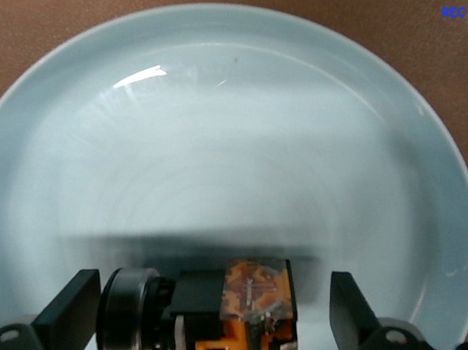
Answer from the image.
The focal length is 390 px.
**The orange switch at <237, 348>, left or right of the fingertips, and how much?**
1.0 centimetres to the right.

